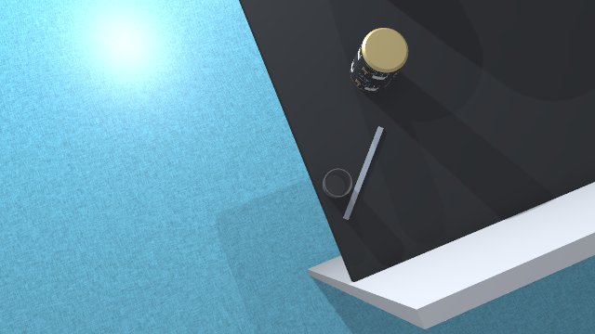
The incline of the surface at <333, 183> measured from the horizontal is 0 degrees.
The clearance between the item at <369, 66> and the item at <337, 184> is 15.3cm.
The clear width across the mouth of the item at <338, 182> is 4.3cm.
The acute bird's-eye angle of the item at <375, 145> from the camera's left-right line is 68 degrees.
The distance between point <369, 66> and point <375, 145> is 14.8cm.
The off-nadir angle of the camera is 10 degrees.
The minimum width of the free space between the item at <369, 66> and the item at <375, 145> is 6.1cm.
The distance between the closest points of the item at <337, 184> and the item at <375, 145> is 1.4cm.
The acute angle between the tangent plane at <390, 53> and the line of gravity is 90 degrees.
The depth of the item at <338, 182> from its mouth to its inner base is 4.2cm.
